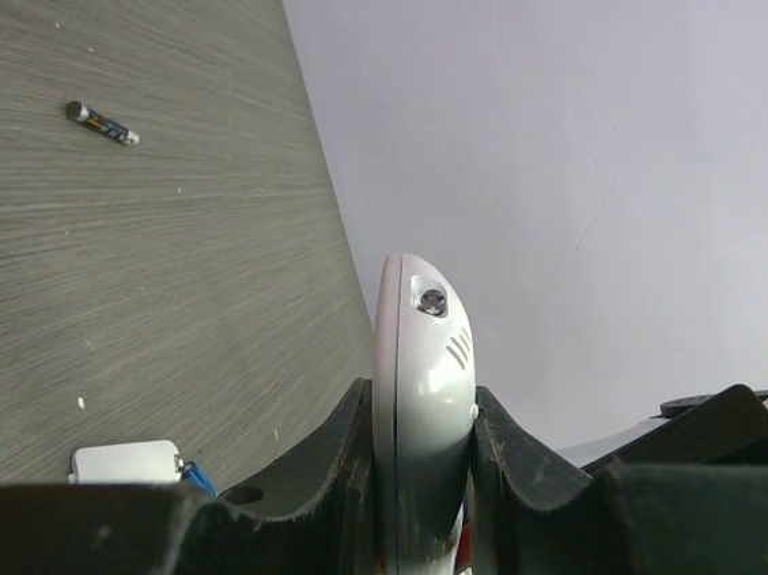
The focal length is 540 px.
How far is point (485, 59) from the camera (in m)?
0.697
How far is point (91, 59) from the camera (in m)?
0.301
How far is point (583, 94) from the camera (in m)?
0.699
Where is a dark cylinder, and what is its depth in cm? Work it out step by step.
Pixel: (79, 114)
Edge pixels: (67, 107), (137, 140)
Apparent span = sqrt((137 - 67)**2 + (140 - 107)**2) = 77 px
Physical span ~ 4.0 cm
Distance = focal length * physical span / apparent span = 540 * 4.0 / 77 = 28.1 cm
